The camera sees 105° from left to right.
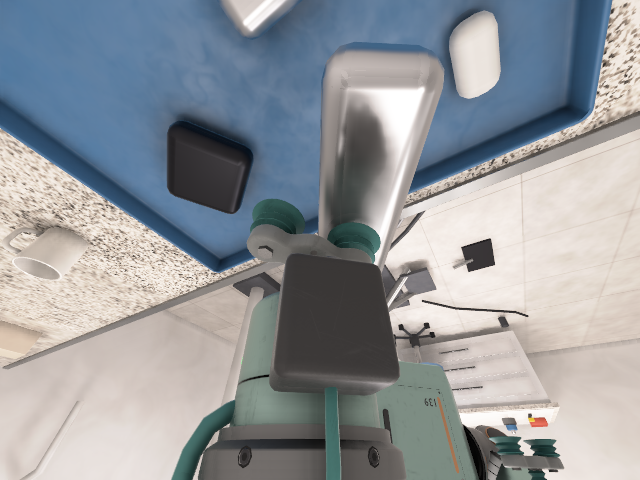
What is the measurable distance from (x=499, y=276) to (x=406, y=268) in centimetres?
86.5

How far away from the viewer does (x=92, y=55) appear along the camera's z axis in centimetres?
33.0

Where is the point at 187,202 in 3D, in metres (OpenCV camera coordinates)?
(-0.274, -0.078, 0.506)

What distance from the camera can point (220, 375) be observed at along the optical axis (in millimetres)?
3046

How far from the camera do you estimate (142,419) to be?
2.239 metres

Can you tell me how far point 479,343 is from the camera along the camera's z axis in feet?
9.053

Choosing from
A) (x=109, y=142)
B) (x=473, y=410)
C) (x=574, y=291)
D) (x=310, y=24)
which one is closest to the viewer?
(x=310, y=24)

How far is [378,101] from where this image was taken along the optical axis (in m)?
0.096

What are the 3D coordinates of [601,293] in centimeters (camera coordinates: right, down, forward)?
(261.2, 49.6, 226.8)

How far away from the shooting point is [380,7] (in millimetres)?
288

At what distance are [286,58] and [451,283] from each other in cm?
235.3

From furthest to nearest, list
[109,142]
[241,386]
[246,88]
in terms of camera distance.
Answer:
[109,142] → [246,88] → [241,386]

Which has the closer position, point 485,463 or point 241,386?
point 241,386

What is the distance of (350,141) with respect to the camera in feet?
0.356

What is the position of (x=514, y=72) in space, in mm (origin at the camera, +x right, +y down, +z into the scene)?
(263, -226, 330)

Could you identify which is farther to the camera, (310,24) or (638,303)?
(638,303)

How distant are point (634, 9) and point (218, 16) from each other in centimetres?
49.8

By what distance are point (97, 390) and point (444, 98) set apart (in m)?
3.035

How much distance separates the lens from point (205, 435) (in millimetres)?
74

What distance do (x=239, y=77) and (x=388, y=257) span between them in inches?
71.37

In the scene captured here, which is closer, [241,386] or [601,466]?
[241,386]

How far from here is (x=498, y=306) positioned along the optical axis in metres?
2.487

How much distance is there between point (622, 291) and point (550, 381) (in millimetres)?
1565
